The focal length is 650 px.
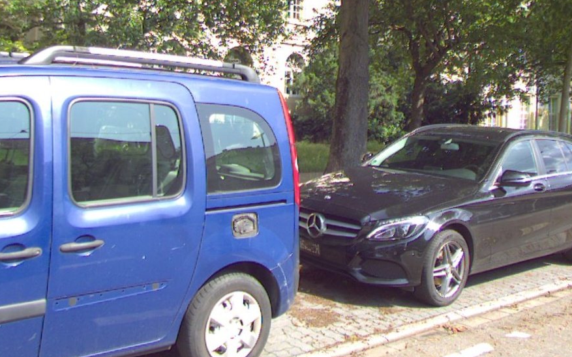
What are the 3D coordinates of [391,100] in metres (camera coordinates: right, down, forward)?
(4.94, -3.57, 30.91)

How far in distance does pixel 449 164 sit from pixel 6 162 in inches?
230

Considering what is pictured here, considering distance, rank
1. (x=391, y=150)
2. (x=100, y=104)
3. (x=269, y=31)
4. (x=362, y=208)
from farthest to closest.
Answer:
(x=269, y=31), (x=391, y=150), (x=362, y=208), (x=100, y=104)

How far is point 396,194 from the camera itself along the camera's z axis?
5.78 metres

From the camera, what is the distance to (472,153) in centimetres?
868

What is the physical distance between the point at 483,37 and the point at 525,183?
16.0m

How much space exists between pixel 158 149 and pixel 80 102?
48 cm

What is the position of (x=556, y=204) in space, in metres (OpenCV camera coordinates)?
(2.79, 0.24, 7.02)

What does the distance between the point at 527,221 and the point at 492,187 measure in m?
0.52

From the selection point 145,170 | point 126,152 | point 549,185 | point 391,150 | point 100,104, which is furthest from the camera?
point 391,150

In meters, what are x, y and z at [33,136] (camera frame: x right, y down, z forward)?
(-1.19, -0.19, 2.97)

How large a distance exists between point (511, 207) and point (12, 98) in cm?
483

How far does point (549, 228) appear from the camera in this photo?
680 centimetres

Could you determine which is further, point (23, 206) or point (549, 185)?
point (549, 185)

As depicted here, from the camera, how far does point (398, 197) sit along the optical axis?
18.8ft

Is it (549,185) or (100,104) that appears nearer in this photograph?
(100,104)

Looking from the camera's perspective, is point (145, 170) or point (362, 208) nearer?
point (145, 170)

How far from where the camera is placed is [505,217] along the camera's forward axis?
613 centimetres

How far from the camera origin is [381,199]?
5596mm

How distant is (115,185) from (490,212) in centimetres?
346

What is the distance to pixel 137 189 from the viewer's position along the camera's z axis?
13.4 feet

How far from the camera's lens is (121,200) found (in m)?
4.18

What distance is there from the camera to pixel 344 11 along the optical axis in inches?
428
